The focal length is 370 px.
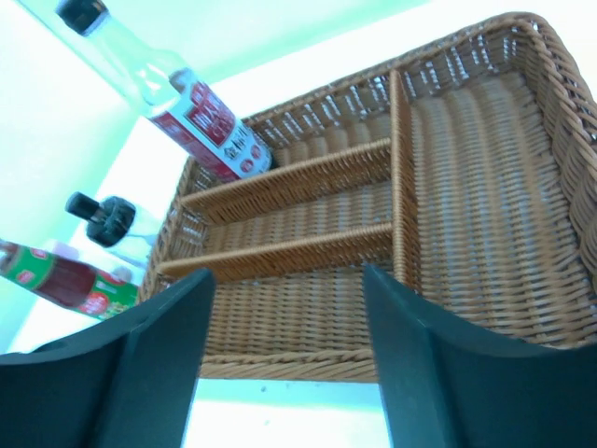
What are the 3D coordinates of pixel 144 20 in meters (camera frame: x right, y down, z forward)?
(-0.278, -0.369, 0.647)

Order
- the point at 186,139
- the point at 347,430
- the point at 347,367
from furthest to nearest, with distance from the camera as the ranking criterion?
the point at 186,139 → the point at 347,430 → the point at 347,367

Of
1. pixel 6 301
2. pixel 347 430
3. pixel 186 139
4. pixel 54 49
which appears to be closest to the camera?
pixel 347 430

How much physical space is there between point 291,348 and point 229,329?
2.96 inches

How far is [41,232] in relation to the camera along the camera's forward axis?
0.705 meters

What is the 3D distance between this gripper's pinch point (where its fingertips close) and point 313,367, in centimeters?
11.5

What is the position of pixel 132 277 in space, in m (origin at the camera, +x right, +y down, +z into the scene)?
(-0.228, 0.069, 0.499)

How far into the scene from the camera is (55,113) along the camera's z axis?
736 mm

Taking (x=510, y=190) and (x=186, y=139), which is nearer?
(x=510, y=190)

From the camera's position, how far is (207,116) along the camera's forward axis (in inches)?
13.59

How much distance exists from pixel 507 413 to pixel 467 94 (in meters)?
0.359

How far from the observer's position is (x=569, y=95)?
244 millimetres

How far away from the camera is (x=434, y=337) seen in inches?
2.98

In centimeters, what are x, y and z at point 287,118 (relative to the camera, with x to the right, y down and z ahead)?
(-1.4, -12.5, 42.1)

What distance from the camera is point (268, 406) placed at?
30.8 cm

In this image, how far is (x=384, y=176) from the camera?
347 mm

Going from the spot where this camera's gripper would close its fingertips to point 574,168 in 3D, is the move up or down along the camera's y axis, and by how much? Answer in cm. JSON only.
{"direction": "up", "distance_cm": 5.8}

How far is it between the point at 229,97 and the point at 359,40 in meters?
0.241

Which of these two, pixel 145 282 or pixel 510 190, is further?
pixel 145 282

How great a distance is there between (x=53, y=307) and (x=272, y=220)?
1.414ft

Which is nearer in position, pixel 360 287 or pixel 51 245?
pixel 360 287

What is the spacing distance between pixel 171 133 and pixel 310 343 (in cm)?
23.0

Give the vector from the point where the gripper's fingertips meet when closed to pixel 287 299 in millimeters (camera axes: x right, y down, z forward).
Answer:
(-7, 48, 194)

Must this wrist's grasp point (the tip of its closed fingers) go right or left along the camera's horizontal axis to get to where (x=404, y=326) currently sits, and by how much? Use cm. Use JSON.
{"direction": "right", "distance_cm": 3.1}

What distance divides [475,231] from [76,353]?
0.279 meters

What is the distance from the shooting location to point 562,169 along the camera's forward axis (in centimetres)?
25.9

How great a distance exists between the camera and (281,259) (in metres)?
0.328
